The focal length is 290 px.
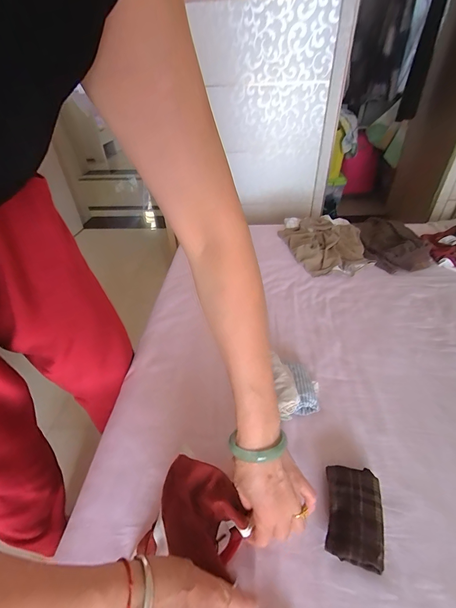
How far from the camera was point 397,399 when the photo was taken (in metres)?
0.51

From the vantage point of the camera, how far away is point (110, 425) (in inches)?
19.66

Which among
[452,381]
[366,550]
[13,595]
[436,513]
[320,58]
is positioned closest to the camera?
[13,595]

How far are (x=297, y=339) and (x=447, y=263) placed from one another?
556mm

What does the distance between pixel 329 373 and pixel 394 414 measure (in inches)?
4.89

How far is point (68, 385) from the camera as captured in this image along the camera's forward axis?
57.4 centimetres

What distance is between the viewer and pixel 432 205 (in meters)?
1.46

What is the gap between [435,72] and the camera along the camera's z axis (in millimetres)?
1498

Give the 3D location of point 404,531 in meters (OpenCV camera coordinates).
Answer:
(0.231, 0.297, 0.374)

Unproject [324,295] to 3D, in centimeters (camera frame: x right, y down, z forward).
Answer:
(25.2, -2.1, 74.8)

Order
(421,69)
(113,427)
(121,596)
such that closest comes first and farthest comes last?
1. (121,596)
2. (113,427)
3. (421,69)

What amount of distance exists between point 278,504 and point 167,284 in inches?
23.63

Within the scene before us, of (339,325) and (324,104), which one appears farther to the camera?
(324,104)

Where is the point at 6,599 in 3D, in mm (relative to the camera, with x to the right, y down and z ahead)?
(-138, 183, 178)

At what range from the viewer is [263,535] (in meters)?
0.31

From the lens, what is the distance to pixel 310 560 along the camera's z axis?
1.152 feet

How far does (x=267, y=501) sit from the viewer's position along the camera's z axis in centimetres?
30.3

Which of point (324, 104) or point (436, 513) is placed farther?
point (324, 104)

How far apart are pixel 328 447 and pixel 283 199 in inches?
49.45

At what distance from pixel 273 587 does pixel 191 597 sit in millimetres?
140

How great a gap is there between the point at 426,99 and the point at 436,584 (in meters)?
2.15

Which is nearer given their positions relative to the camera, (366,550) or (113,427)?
(366,550)

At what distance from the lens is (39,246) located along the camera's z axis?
1.403ft
